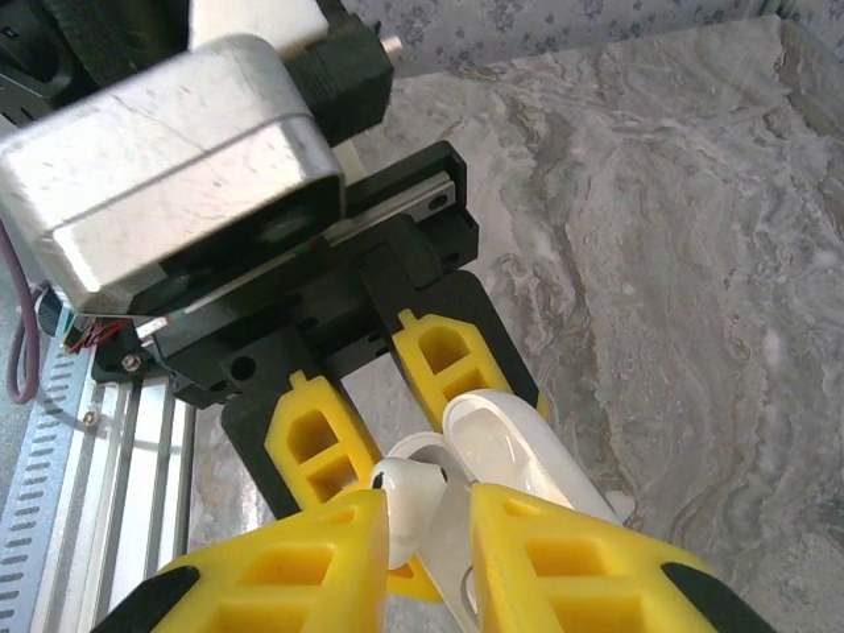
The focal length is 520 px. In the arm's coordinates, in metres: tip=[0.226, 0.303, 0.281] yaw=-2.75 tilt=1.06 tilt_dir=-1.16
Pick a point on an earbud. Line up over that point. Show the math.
Earbud: at (414, 484)
Spot straight below the gripper: (432, 529)
Error right in the image ≈ -0.004 m
Error up in the image ≈ 0.008 m
Image right, in the arm's axes = (cos(yaw), sin(yaw)) = (cos(-2.75), sin(-2.75)) = (-0.924, -0.382)
Image up, in the arm's axes = (-sin(yaw), cos(yaw)) = (0.382, -0.924)
Move = error right * image right + error up * image up = -0.004 * (-0.924, -0.382) + 0.008 * (0.382, -0.924) = (0.007, -0.006) m
New position = tip + move = (0.226, 0.303) + (0.007, -0.006) = (0.233, 0.297) m
Distance to move = sqrt(0.007^2 + (-0.006)^2) = 0.009 m
Already lined up (within 0.02 m)? 0.009 < 0.02, so yes
